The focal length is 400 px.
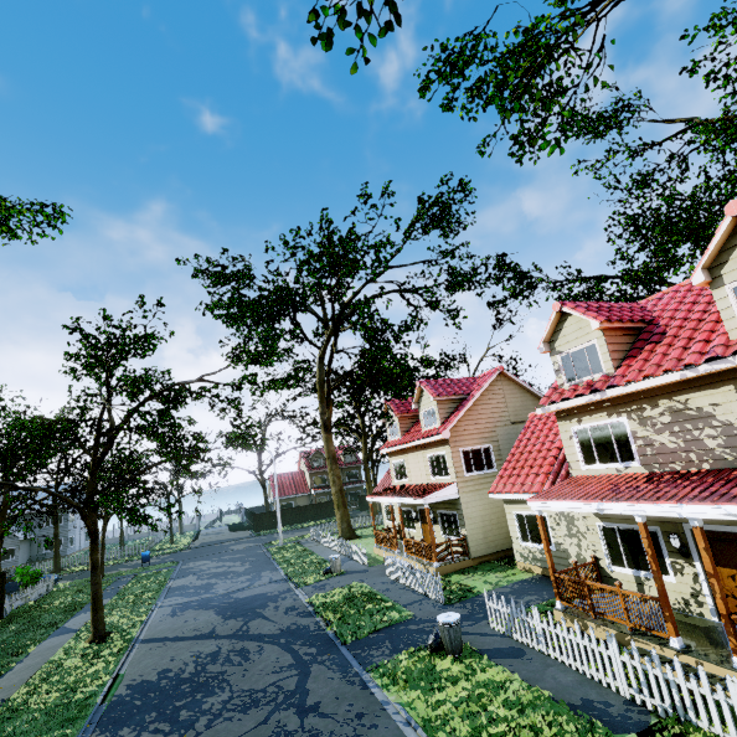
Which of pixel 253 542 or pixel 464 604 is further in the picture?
pixel 253 542

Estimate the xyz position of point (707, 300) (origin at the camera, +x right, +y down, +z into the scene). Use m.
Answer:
(9.40, -1.85, 11.02)

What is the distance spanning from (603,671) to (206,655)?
12.2m

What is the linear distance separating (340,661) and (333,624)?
2.72m

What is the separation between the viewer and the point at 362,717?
8747 mm

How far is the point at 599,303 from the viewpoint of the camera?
1350cm

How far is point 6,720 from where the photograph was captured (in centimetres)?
1084

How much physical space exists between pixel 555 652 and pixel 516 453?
9.10 m

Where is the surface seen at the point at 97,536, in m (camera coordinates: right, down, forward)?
(-12.01, 7.48, 17.47)

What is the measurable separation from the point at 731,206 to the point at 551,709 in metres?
11.2

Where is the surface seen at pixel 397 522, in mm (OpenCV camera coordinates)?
(2105, 11176, 28402)

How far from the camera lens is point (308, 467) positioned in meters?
58.2

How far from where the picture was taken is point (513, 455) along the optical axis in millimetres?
18414

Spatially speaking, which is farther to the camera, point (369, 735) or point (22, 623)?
point (22, 623)

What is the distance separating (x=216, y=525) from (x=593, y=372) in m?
72.6

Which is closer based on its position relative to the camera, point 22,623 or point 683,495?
point 683,495

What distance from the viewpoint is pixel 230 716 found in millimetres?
9549

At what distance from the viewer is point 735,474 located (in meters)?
8.60

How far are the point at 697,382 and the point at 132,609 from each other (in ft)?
85.7

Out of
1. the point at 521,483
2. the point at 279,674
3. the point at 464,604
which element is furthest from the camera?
the point at 521,483

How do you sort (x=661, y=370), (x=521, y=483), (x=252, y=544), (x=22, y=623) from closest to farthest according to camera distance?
(x=661, y=370) < (x=521, y=483) < (x=22, y=623) < (x=252, y=544)

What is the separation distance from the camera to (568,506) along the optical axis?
35.6ft

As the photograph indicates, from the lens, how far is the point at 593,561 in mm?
12348
